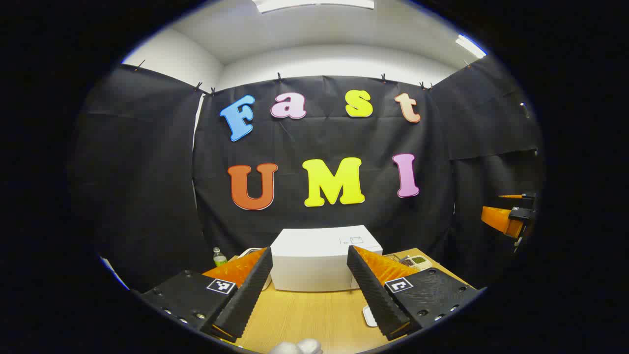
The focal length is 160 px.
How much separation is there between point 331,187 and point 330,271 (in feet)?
1.625

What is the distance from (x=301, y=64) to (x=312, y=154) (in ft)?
2.666

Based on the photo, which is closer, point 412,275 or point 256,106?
point 412,275

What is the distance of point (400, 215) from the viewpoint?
2.603 feet

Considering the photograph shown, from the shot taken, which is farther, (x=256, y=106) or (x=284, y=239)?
(x=256, y=106)

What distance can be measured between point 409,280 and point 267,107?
1.018 m

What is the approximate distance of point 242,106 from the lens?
2.709ft

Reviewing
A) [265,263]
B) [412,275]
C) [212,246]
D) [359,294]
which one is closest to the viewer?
[412,275]

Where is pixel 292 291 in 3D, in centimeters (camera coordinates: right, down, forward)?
(-8.1, 49.5, 46.0)

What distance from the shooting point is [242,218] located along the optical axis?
0.787 m

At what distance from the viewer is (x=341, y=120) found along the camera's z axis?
0.846 meters

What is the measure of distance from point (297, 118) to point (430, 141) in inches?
33.96

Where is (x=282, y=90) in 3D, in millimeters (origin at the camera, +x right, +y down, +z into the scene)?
(-193, -645, 845)

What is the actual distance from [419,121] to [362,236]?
910 mm

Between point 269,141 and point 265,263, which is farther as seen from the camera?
point 269,141

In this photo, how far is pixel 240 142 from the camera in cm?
82.0

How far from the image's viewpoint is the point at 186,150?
0.688 meters

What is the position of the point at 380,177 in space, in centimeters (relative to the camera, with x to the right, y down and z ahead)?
(37.8, -1.2, 82.3)

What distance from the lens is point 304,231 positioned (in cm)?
62.3

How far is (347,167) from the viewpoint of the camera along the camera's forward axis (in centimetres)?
83.2

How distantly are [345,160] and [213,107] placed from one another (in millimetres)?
968

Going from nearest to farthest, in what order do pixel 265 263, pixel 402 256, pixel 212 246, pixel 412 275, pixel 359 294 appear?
pixel 412 275 < pixel 265 263 < pixel 359 294 < pixel 402 256 < pixel 212 246

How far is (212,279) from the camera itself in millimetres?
63
